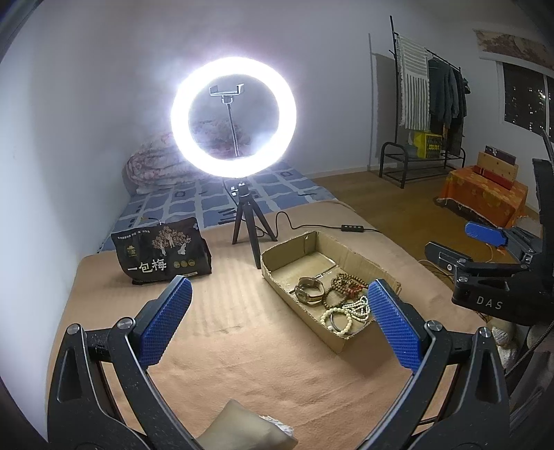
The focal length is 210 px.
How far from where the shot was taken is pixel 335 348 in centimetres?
29.2

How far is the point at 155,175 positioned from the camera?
40.88 inches

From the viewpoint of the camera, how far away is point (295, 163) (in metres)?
1.864

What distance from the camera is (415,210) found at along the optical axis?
134.1 centimetres

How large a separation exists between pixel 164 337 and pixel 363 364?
0.327 meters

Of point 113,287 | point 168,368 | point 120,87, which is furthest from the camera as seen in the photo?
point 120,87

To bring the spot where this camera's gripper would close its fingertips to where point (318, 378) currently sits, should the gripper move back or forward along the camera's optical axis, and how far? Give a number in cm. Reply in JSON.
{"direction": "forward", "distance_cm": 12.8}

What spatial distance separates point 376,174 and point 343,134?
542 mm

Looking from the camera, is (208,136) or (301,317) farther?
(208,136)

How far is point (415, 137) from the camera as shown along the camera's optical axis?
176.1 cm

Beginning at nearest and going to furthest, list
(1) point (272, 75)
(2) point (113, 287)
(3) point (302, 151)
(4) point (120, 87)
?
1. (1) point (272, 75)
2. (2) point (113, 287)
3. (4) point (120, 87)
4. (3) point (302, 151)

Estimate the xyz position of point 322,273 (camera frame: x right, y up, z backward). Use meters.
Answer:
(0.101, -0.123, -0.463)

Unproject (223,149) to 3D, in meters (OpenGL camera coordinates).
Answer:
(-0.307, 0.388, -1.133)

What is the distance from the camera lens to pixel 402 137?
6.566ft

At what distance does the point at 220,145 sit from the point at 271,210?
1.910 ft

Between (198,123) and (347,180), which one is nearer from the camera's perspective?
(198,123)

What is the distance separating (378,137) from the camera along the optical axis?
2023mm

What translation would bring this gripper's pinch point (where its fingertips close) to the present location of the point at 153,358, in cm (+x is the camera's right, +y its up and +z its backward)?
(-5.3, -2.5, 6.6)

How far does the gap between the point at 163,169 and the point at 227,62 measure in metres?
0.911

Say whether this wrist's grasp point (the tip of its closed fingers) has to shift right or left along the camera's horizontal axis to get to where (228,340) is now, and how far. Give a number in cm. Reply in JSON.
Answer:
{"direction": "left", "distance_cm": 8.9}

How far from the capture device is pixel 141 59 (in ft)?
3.258

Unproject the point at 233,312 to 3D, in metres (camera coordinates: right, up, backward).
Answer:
(-0.088, -0.186, -0.387)

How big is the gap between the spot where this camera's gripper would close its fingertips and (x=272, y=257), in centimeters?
34.3

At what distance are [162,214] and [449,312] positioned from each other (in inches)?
40.11

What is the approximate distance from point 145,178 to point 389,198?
171.9cm

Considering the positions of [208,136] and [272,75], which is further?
[208,136]

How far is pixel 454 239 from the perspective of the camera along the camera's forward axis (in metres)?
1.002
